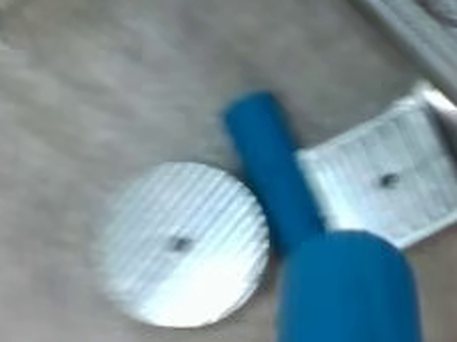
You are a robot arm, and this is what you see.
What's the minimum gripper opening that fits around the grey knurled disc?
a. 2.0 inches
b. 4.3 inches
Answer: a.
